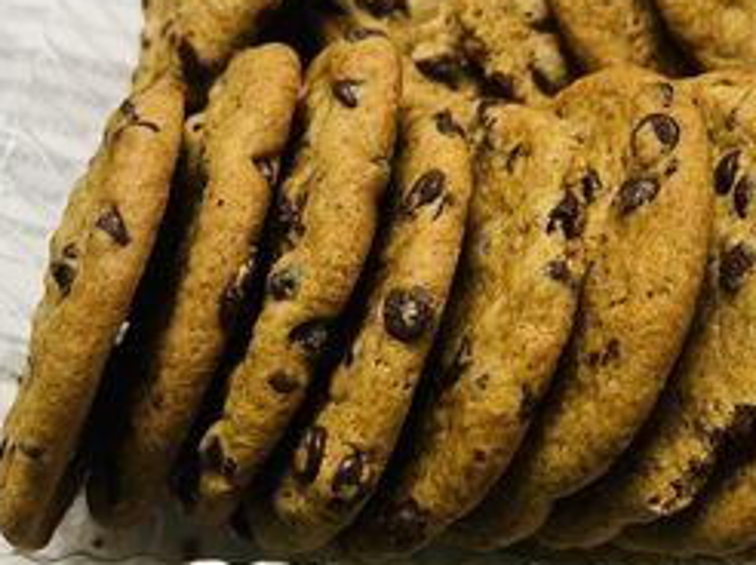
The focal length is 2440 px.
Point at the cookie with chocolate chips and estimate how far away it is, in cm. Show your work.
Position in the image: (305, 265)
Endpoints: (219, 517), (379, 38)
Size in the image = sqrt((379 - 219)**2 + (517 - 38)**2) = 505 px
Real size ~ 7.3 cm
Distance = focal length * real size / size in the image = 2440 * 7.3 / 505 = 35.3 cm
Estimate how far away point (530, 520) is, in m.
0.366
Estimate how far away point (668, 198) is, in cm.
35.5
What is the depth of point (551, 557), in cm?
38.6
